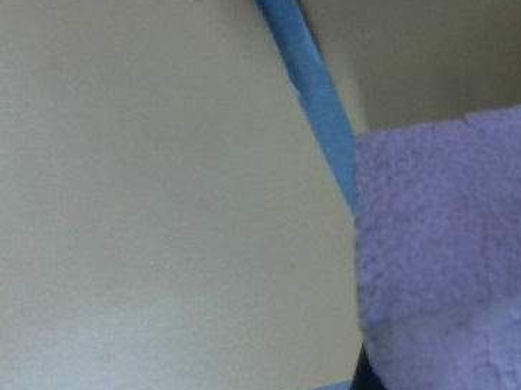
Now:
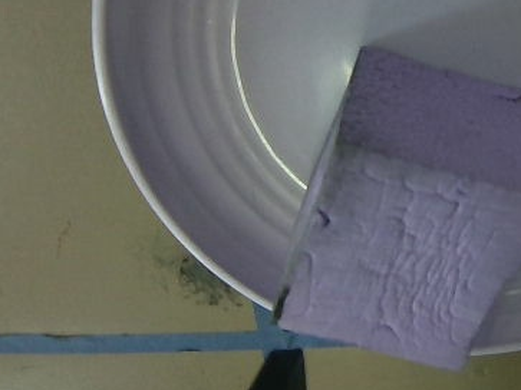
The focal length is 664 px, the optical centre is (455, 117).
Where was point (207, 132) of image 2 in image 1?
out of view
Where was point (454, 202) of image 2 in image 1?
moved
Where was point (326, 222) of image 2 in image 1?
moved
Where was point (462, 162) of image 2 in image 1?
moved
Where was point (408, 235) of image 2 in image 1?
moved
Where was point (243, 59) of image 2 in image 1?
out of view
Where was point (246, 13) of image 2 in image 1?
out of view
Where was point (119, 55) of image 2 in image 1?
out of view
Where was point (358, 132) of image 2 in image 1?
moved
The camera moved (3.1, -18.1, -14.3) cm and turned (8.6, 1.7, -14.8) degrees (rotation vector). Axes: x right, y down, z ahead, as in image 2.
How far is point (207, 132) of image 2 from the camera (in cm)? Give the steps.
Same point in image 1: out of view, so can't triangulate
Depth by eye ≈ 20.9 cm
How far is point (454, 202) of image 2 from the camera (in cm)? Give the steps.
Same point in image 1: it moved, so can't triangulate
Depth by eye ≈ 16.0 cm
